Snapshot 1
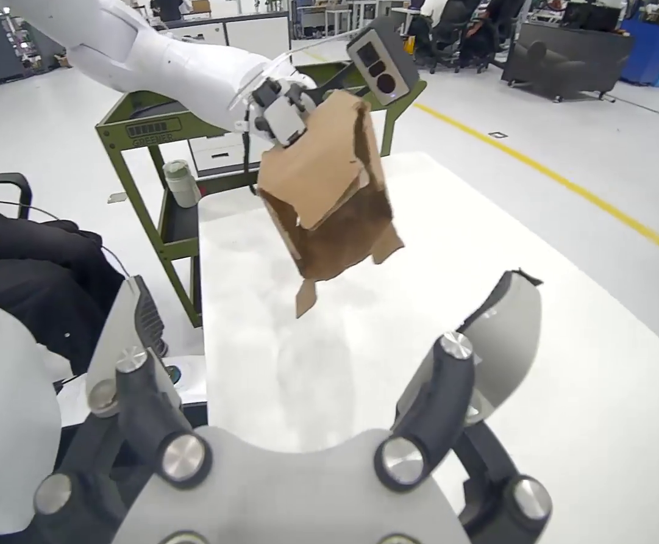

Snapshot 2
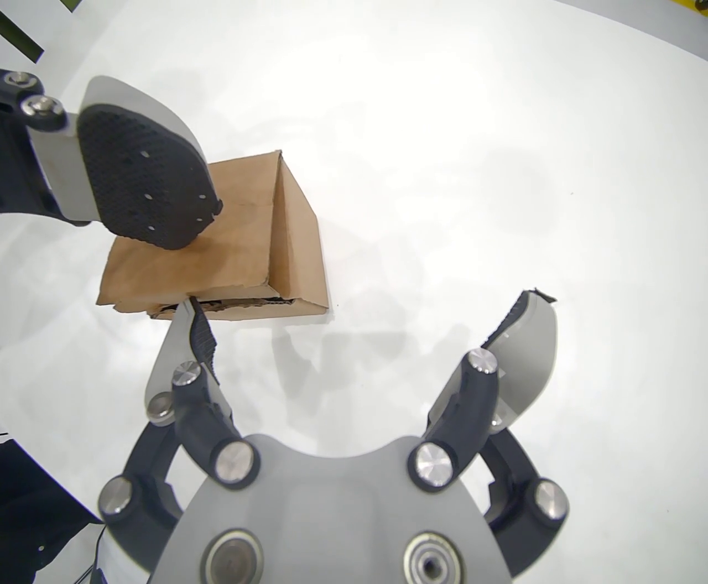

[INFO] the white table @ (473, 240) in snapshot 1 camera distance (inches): 21.2
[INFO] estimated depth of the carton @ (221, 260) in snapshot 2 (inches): 4.2
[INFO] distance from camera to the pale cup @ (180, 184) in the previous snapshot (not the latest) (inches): 33.3
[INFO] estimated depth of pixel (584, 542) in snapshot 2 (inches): 6.0
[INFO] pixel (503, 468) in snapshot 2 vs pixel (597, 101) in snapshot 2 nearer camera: pixel (503, 468) in snapshot 2
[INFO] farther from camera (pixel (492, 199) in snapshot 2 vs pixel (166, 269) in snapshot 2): pixel (492, 199) in snapshot 2
